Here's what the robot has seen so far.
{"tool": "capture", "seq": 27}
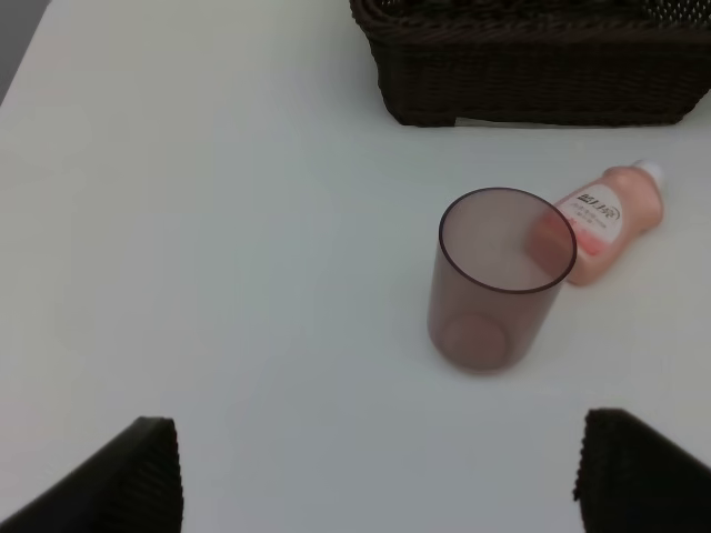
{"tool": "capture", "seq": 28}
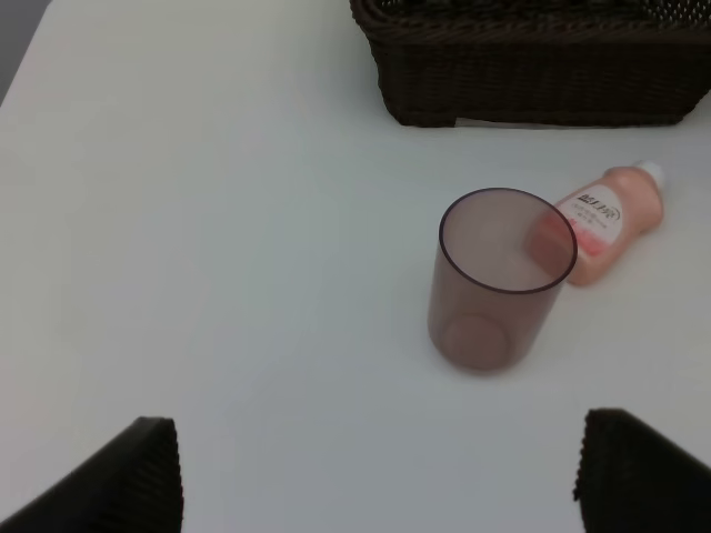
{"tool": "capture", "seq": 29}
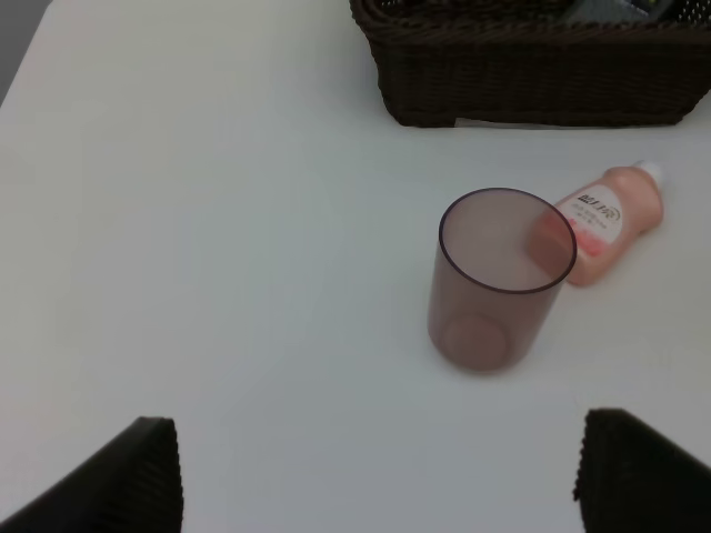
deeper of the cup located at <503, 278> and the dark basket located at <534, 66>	dark basket
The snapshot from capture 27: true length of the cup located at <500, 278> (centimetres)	10.7
